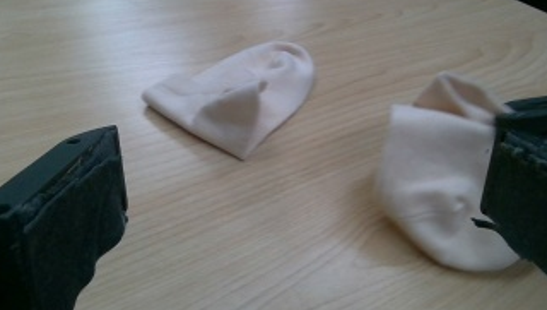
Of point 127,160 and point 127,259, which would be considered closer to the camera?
point 127,259

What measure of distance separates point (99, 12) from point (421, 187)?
1.018 ft

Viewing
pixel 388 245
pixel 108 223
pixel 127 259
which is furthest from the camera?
pixel 388 245

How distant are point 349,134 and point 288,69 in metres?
0.07

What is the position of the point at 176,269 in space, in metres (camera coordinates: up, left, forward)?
(-0.050, 0.043, 0.165)

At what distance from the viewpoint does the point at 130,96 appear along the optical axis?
247 mm

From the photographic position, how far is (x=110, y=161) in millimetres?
77

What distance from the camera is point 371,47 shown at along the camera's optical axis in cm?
34.7

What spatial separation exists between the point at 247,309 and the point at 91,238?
101 mm

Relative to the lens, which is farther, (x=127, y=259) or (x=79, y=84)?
(x=79, y=84)

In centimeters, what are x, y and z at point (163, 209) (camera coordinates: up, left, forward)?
(-2.7, 5.6, 18.6)

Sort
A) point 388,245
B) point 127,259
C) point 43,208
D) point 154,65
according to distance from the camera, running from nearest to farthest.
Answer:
point 43,208 < point 127,259 < point 388,245 < point 154,65

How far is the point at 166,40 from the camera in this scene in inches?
12.14

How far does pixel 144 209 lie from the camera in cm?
18.5

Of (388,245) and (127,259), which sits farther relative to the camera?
(388,245)

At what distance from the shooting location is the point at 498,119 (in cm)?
16.7

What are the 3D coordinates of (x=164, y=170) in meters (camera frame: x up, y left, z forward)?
(-0.008, 0.060, 0.205)

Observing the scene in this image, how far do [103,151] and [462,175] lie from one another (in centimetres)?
15.9

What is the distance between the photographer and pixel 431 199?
0.18 meters

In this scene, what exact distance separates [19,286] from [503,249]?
0.645ft

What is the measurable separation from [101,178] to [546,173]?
0.09 m

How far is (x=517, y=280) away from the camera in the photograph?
18.6 cm

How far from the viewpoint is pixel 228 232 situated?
18.2cm
